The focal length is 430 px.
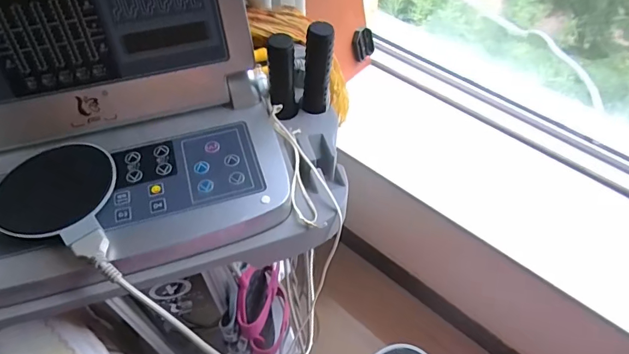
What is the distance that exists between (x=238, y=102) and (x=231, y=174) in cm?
9.6

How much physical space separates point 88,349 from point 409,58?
0.89 metres

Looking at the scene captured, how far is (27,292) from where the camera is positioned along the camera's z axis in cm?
37.1

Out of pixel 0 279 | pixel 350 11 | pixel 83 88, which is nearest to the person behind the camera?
pixel 0 279

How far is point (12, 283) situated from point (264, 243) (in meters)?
0.22

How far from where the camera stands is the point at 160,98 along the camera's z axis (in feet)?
1.48

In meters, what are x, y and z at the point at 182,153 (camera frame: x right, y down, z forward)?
(-0.137, -0.025, 0.442)

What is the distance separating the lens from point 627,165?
2.717 feet

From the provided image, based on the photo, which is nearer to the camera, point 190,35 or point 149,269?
point 149,269

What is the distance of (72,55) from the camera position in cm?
40.8

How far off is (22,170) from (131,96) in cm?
12.3

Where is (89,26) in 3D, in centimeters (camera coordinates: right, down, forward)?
(-21.0, -14.0, 39.9)

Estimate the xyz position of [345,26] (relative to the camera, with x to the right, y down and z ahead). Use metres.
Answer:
(0.069, -0.330, 0.938)

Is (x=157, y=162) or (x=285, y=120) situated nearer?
(x=157, y=162)

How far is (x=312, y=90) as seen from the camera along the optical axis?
19.56 inches

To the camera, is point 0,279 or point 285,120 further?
point 285,120

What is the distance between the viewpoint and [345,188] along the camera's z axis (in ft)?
1.49

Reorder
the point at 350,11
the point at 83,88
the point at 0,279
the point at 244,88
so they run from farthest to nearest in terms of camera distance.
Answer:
1. the point at 350,11
2. the point at 244,88
3. the point at 83,88
4. the point at 0,279

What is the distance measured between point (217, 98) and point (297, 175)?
0.399 feet

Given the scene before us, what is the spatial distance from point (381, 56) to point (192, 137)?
71.2 centimetres

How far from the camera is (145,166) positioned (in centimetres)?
43.2

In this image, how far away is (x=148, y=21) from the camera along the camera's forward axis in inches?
16.24

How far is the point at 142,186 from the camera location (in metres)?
0.42
